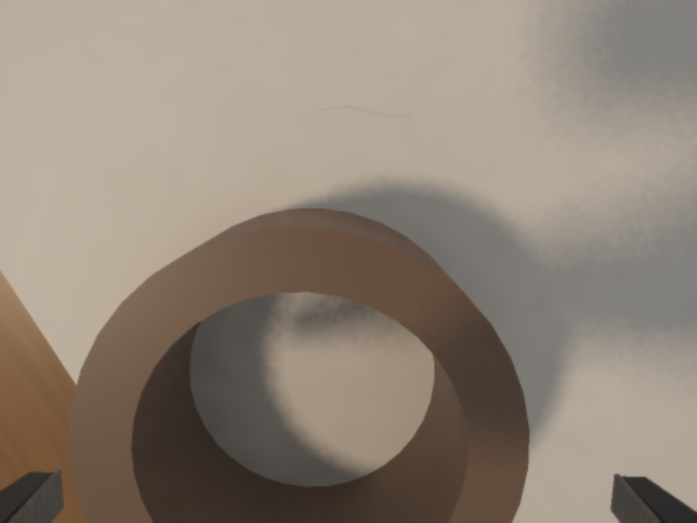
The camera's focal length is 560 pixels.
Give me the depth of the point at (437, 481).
approx. 145 millimeters
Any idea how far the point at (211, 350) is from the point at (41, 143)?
approx. 77 millimeters
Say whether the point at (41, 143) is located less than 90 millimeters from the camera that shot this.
no
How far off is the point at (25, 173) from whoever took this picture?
approx. 162 millimeters
